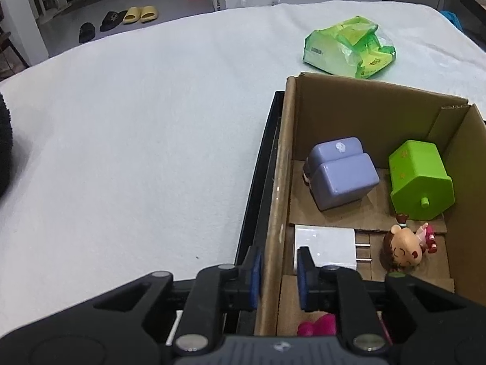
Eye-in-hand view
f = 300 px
### Range to the green packet @ x=348, y=48? Report lengths in millimeters.
351 millimeters

### What is the longest dimension of the lilac block @ x=341, y=181? Report lengths in millimeters.
52 millimeters

### What width must the gripper clear to close on the lilac block @ x=341, y=181? Report lengths in millimeters.
33 millimeters

